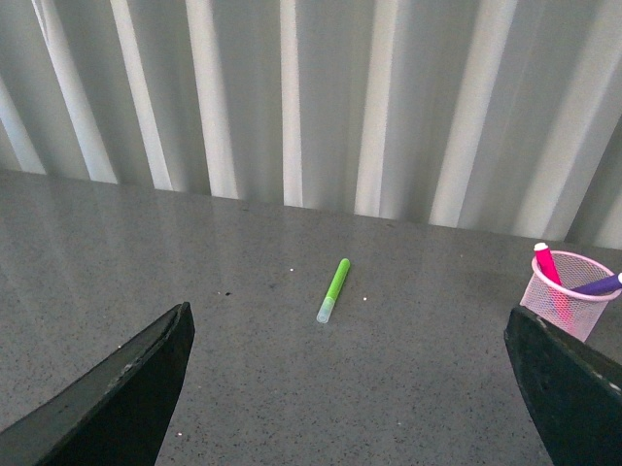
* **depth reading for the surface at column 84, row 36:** 27.6 in
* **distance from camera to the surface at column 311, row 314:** 19.9 in
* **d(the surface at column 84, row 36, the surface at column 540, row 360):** 34.1 in
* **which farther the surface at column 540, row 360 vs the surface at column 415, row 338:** the surface at column 415, row 338
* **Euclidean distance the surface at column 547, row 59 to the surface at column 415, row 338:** 18.1 in
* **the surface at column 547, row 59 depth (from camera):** 22.5 in
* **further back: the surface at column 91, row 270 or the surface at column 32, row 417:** the surface at column 91, row 270
